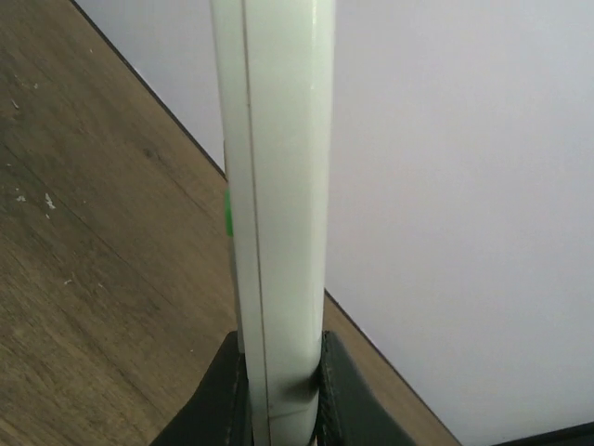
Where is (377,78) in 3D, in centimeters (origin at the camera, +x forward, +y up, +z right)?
(45.4, 18.1, 10.3)

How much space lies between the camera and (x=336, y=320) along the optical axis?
54.5cm

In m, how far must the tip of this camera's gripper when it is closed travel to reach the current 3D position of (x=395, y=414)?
0.042

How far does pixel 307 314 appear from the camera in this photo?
6.4cm

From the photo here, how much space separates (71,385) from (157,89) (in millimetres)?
424

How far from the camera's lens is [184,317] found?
336mm

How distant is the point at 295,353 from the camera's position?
68mm

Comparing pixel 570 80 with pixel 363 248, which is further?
pixel 363 248

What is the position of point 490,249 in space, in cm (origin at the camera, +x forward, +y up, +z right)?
(51.2, -3.8, 27.8)

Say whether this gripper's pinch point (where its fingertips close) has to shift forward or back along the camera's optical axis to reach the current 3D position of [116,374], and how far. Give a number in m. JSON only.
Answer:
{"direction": "forward", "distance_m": 0.167}

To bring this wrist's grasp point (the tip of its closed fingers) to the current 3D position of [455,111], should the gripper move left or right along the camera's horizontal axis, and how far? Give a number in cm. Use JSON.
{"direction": "right", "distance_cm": 19.8}

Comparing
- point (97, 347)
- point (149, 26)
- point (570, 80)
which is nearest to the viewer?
point (97, 347)

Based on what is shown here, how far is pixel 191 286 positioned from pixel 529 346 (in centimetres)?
52.8

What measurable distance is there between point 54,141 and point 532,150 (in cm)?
53.0

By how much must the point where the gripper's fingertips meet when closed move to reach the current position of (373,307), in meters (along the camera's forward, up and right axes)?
(0.504, -0.105, 0.128)

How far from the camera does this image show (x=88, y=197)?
32.5 cm

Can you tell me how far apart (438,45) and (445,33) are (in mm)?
14

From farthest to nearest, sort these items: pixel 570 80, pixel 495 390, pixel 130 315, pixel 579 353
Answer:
1. pixel 495 390
2. pixel 579 353
3. pixel 570 80
4. pixel 130 315

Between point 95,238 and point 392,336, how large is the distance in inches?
19.26

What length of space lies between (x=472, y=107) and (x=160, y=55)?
42.5cm

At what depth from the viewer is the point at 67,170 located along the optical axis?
32.4 centimetres

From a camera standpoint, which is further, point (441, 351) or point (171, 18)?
point (441, 351)

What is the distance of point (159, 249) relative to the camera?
35.7cm

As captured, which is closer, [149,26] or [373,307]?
[149,26]

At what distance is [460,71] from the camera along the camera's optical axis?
16.88 inches

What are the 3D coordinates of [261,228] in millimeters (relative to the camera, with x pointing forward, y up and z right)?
(54, -1, -5)

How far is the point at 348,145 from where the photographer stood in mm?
498
